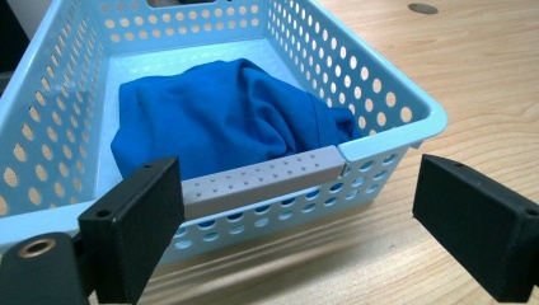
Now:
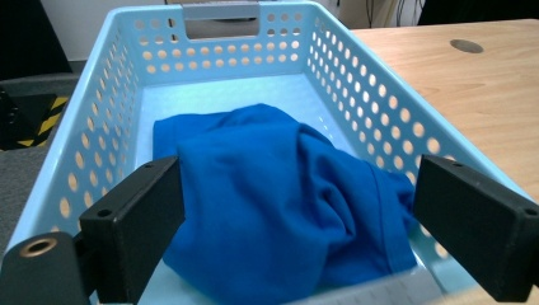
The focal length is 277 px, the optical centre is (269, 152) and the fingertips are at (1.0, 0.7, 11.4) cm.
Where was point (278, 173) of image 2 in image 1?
[222, 97]
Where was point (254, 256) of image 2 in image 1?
[204, 168]
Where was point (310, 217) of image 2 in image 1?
[254, 135]
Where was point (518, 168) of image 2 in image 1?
[457, 107]
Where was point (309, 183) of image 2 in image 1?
[249, 104]
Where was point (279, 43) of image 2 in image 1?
[238, 8]
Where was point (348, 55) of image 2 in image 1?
[304, 14]
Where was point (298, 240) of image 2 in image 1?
[239, 150]
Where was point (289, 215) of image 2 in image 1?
[231, 131]
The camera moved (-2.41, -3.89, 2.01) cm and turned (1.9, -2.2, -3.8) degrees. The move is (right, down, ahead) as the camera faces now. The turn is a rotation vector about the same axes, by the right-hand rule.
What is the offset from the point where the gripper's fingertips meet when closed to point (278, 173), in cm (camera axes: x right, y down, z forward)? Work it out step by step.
Same point in image 1: (222, 97)
Lens distortion: small
Corrected for the turn = (222, 97) rotated by (-1.9, 2.2, 3.8) degrees = (237, 104)
Shift in y = 104 - 173 = -69 px
Pixels from centre = 104 - 152 = -48 px
Depth = (focal length * move down - pixels from centre * move ahead) / shift = (277 * (-3.89) - (-48) * 2.01) / (-69) = (-1077.53 - (-96.48)) / (-69) = -981.05 / (-69) = 14.2 cm
Right of the camera = (x - centre x) * depth / focal length = (278 - 269) * 14.2 / 277 = 0.5 cm
Down from the camera = (y - centre y) * depth / focal length = (173 - 152) * 14.2 / 277 = 1.1 cm
From the fingertips = (right, down, depth) - fingertips = (0.5, 1.1, 14.2) - (1.0, 0.7, 11.4) = (-0.5, 0.4, 2.8) cm
Between the fingers? no
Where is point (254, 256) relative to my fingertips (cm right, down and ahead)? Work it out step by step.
Same point in image 1: (204, 168)
Lens distortion: small
Corrected for the turn = (204, 168) rotated by (-1.9, 2.2, 3.8) degrees = (214, 173)
Shift in y = 173 - 256 = -83 px
Pixels from centre = 173 - 152 = 21 px
Depth = (focal length * move down - pixels from centre * move ahead) / shift = (277 * (-3.89) - 21 * 2.01) / (-83) = (-1077.53 - 42.21) / (-83) = -1119.74 / (-83) = 13.5 cm
Right of the camera = (x - centre x) * depth / focal length = (254 - 269) * 13.5 / 277 = -0.7 cm
Down from the camera = (y - centre y) * depth / focal length = (256 - 152) * 13.5 / 277 = 5.1 cm
From the fingertips = (right, down, depth) - fingertips = (-0.7, 5.1, 13.5) - (1.0, 0.7, 11.4) = (-1.7, 4.4, 2.1) cm
Between the fingers? no
